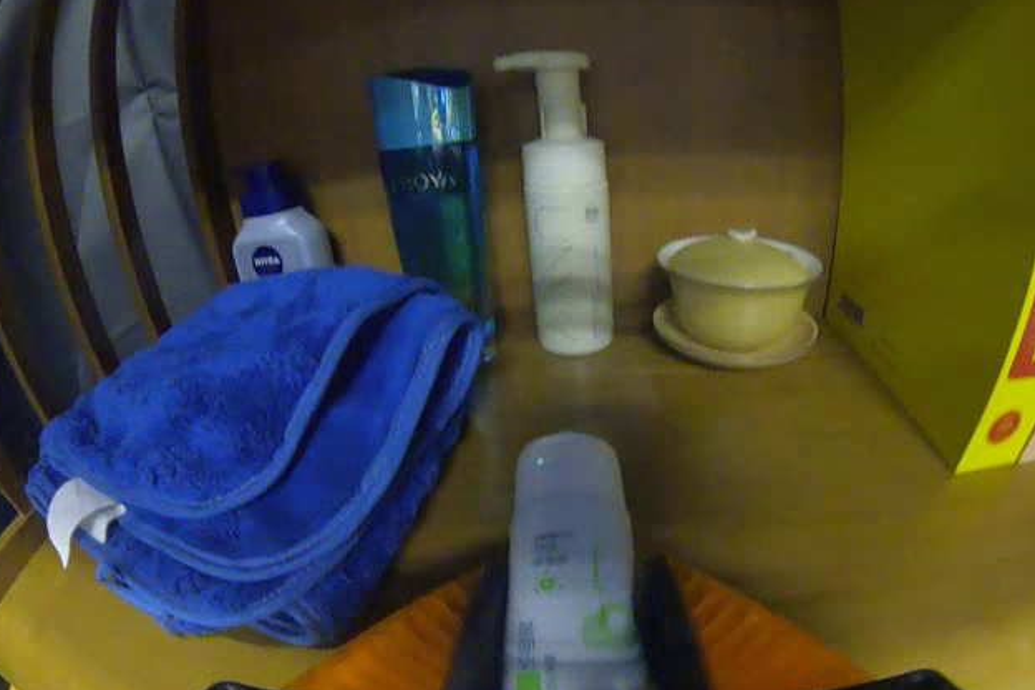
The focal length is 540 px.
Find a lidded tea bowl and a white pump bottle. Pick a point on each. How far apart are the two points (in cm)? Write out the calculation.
Lidded tea bowl: at (738, 296), depth: about 24.6 cm
White pump bottle: at (566, 214), depth: about 26.5 cm
Difference in the image plane: about 9.5 cm
Depth difference = 26.5 - 24.6 = 1.9 cm
Total distance = sqrt(difference in the image plane^2 + depth difference^2) = sqrt(9.5^2 + 1.9^2) = 9.7 cm
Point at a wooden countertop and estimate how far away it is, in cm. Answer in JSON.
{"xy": [825, 523], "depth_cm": 17.8}
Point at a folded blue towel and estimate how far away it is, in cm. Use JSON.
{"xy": [267, 447], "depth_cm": 14.4}
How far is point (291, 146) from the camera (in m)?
0.29
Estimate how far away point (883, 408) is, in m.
0.24
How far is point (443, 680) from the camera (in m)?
0.09
